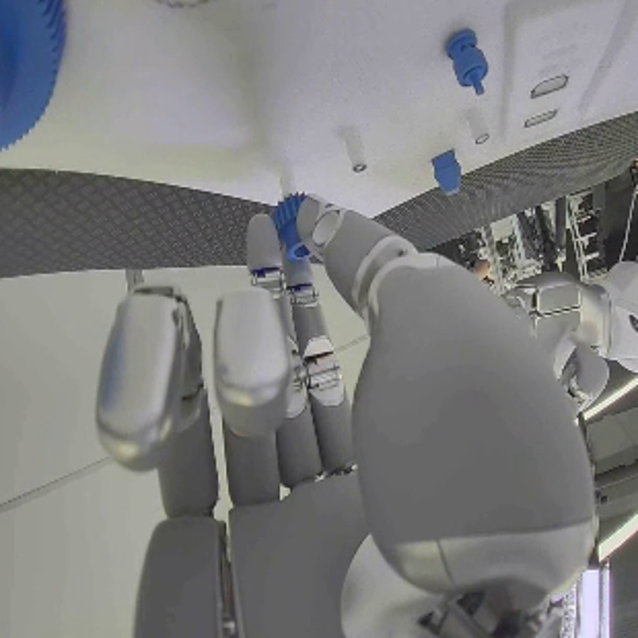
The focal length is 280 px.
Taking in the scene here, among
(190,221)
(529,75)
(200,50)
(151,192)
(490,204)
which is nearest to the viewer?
(200,50)

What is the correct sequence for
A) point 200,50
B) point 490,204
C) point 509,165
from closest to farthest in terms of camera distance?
point 200,50 → point 509,165 → point 490,204

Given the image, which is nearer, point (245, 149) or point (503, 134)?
point (245, 149)

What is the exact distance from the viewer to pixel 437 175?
183 millimetres

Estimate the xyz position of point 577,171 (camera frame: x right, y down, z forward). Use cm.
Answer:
(38.0, -18.1, 27.4)

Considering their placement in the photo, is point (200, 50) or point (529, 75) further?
point (529, 75)

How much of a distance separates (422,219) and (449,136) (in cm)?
20.7

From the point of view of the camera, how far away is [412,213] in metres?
0.319

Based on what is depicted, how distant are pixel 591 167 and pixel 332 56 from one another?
453mm

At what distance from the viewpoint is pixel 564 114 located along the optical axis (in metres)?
0.124

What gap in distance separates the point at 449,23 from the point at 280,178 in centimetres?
11.8

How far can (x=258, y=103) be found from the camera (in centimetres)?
10.1

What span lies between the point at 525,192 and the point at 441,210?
0.535 ft

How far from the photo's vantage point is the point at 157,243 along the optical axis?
0.204m

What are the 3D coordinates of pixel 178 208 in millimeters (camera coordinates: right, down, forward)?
(-93, -56, 167)

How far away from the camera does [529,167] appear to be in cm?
23.8

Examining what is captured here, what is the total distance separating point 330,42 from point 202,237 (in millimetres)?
178

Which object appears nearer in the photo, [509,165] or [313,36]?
[313,36]

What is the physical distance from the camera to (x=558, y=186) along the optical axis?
33.4 centimetres

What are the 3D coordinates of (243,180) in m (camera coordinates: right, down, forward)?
(-0.047, -0.066, 0.158)

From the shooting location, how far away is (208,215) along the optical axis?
0.624ft

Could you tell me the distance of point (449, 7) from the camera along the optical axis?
6.7 centimetres

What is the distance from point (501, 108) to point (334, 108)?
107 mm
